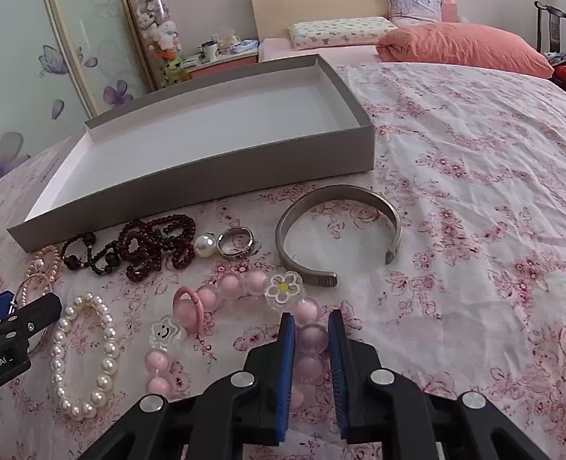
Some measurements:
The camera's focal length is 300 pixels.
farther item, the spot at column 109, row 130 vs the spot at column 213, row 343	The spot at column 109, row 130.
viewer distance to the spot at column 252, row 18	170.6 cm.
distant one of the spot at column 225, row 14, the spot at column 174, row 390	The spot at column 225, row 14.
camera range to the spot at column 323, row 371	11.1 cm.
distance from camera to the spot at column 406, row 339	11.3 cm.
